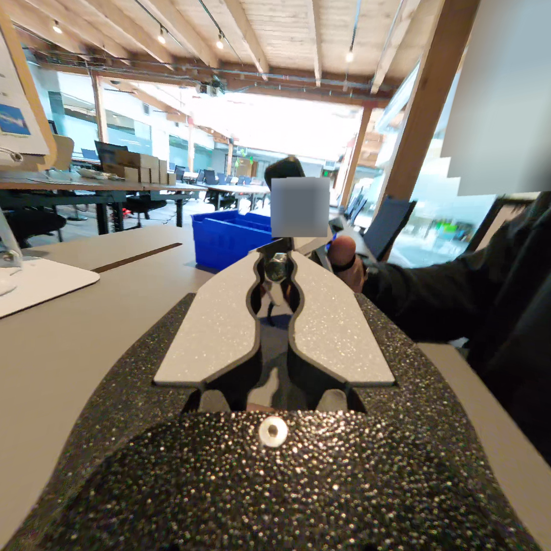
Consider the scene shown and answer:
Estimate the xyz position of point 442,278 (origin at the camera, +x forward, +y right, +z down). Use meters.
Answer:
(0.357, 0.258, 0.005)

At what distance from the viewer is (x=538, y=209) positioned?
28.1 centimetres

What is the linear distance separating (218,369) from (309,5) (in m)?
4.653

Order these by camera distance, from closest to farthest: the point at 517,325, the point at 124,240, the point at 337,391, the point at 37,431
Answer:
the point at 337,391
the point at 37,431
the point at 517,325
the point at 124,240

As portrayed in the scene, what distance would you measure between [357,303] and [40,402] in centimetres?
24.7

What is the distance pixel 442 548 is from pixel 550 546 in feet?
0.755

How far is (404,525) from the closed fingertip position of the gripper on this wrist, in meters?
0.119

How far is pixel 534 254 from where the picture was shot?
10.40 inches

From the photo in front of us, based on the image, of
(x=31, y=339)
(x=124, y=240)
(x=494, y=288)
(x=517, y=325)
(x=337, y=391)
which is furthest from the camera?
(x=124, y=240)

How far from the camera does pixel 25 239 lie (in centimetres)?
161.6

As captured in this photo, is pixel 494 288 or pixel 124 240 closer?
pixel 494 288

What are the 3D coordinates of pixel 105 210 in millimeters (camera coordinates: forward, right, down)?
(2149, -1578, -607)

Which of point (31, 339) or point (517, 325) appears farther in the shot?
point (517, 325)

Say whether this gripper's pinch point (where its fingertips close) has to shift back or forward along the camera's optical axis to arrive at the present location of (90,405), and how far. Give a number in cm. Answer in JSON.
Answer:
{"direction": "back", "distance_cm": 8.6}

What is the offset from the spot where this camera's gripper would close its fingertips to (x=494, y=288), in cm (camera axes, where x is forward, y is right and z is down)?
(17.6, 30.3, 2.8)

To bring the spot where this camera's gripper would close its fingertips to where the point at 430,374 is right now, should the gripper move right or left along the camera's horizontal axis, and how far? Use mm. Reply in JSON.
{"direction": "right", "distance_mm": 45}

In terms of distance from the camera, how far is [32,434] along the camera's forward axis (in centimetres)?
15.8

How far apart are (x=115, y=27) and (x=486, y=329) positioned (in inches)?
287.90

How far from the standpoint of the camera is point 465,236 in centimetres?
310.3

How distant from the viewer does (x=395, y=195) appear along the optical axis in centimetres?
160.0

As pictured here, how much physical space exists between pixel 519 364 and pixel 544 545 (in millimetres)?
154

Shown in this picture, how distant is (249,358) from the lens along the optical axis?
70mm

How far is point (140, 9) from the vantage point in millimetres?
4024

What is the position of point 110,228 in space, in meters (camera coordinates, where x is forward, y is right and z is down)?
(2.308, -1.651, -0.474)

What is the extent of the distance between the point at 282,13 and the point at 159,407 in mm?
5488

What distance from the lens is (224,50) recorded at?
4.907 meters

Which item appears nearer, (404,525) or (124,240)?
(404,525)
